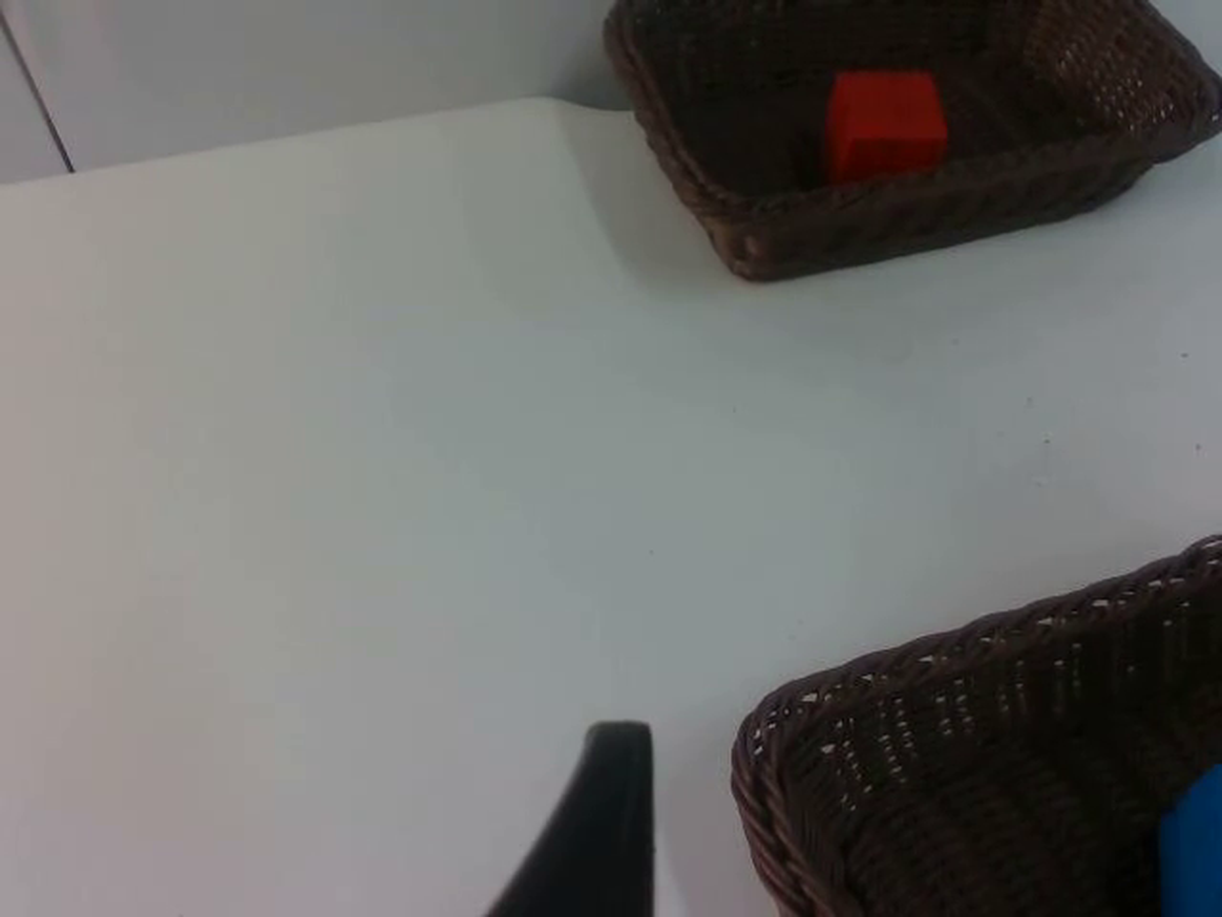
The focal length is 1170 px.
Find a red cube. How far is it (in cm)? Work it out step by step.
Location: (883, 125)
Opposite edges: (825, 128), (943, 122)
Size in pixels = sqrt((943 - 825)^2 + (128 - 122)^2) = 118 px
Real size: about 5.8 cm
Distance from the camera = focal length * real size / size in pixels = 1170 * 5.8 / 118 = 57.5 cm
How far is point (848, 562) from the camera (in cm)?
50.6
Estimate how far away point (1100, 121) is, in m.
0.656
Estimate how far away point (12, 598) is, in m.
0.494
